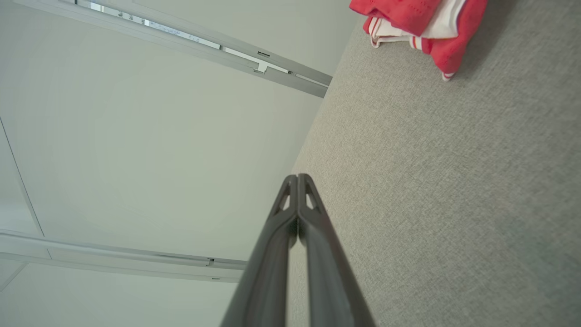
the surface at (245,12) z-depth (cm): 60
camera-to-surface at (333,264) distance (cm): 6
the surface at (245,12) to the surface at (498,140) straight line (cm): 65
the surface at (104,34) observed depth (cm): 59
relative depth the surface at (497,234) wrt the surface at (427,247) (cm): -4
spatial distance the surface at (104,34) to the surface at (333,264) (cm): 83
